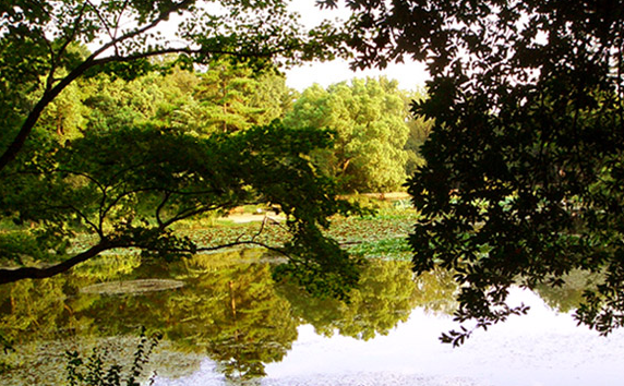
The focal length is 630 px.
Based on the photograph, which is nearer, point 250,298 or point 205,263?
point 250,298

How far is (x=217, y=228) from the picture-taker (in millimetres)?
21670

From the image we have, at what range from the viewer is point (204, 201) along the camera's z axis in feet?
18.0

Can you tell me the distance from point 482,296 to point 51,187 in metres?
3.48

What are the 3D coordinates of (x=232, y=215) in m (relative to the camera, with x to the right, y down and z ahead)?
(-3.19, 0.90, 25.54)

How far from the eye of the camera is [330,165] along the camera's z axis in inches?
1191

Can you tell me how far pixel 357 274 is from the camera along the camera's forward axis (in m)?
5.30

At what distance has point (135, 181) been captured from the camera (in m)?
5.00

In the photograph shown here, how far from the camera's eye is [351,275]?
17.4 feet

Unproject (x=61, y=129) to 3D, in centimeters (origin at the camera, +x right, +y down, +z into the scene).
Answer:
(-910, -232, 2297)

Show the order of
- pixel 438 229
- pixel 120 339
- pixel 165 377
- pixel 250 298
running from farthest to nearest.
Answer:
1. pixel 250 298
2. pixel 120 339
3. pixel 165 377
4. pixel 438 229

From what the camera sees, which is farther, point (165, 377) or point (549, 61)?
point (165, 377)

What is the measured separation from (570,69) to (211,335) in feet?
21.4

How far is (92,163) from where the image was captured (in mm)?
5036

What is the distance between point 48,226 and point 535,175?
3862 millimetres

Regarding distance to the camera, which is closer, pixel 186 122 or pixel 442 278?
pixel 442 278

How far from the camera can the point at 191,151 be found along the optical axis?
4779 millimetres

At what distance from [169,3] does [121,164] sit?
4.80 feet

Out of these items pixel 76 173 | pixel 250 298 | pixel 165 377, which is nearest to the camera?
pixel 76 173

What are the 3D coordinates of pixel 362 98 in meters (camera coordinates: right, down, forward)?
(2.34, -4.36, 29.24)

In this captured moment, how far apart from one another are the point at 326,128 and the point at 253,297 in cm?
659

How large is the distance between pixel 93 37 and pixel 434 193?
326 centimetres

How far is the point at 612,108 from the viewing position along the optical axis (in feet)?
14.8
